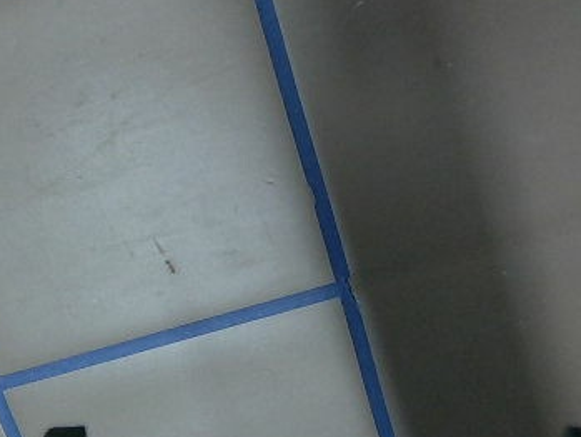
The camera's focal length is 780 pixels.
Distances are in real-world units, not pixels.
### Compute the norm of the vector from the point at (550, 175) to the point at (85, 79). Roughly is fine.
Approx. 0.29 m

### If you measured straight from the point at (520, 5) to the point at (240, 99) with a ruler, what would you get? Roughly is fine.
Approx. 0.17 m

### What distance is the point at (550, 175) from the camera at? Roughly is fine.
Approx. 0.48 m

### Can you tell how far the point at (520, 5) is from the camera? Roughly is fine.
Approx. 0.45 m

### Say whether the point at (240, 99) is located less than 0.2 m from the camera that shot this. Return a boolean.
False

